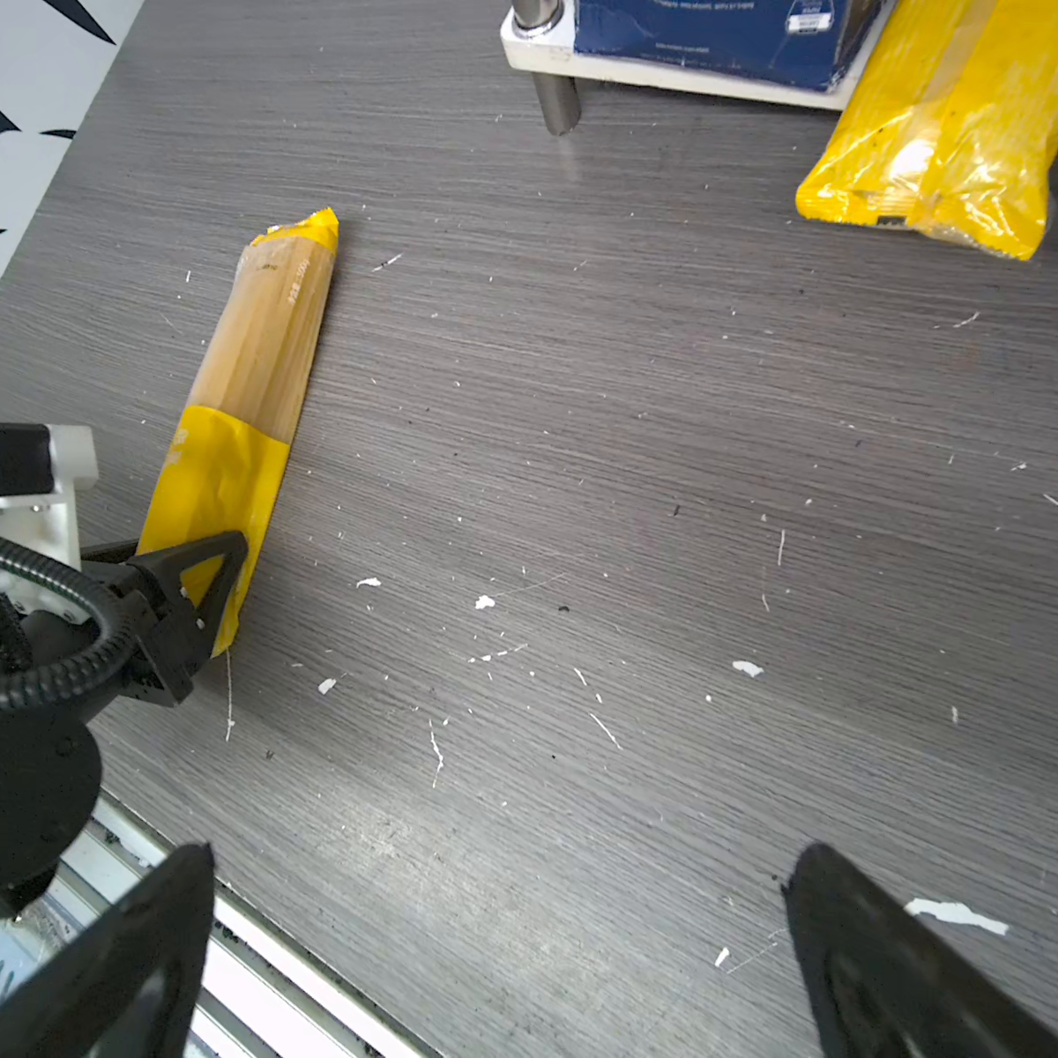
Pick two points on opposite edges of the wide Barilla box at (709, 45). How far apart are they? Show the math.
Real span ≈ 13.5 cm
Edges: (575, 45), (860, 45)
Apparent span = 860 - 575 = 285 px
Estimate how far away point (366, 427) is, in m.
0.385
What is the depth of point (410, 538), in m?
0.354
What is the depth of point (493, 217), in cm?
39.6
